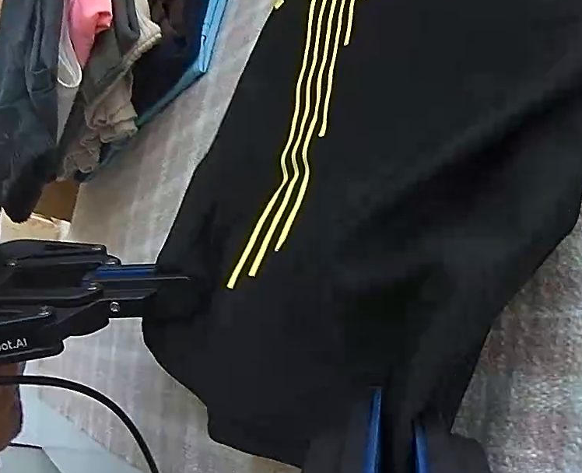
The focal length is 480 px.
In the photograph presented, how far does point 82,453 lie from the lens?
0.362m

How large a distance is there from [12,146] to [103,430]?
0.736 feet

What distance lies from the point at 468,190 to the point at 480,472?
74 mm

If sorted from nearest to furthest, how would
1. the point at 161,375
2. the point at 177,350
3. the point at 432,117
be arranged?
the point at 432,117 < the point at 177,350 < the point at 161,375

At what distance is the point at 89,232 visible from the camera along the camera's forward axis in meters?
0.456

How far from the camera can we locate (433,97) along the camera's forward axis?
13.5 cm

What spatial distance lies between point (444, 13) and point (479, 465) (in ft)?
0.444

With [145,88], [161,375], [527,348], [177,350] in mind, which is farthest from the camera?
[145,88]

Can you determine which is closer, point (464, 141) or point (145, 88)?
point (464, 141)

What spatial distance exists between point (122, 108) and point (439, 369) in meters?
0.349

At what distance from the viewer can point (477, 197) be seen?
0.118 meters

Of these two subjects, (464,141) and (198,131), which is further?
(198,131)

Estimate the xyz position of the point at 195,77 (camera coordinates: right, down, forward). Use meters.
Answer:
(-0.073, -0.115, 0.332)

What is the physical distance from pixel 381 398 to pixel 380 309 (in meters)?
0.027

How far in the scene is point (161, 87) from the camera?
358 mm

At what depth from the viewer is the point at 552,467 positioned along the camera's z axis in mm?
93

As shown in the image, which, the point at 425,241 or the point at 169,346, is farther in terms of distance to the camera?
the point at 169,346

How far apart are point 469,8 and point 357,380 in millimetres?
119

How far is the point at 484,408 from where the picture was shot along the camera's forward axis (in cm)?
11.3

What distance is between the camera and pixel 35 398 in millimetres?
560

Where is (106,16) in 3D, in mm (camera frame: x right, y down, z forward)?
(-140, -157, 302)

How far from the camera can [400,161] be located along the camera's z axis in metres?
0.136

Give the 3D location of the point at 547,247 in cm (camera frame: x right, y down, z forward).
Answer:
(6.1, 0.2, 10.2)
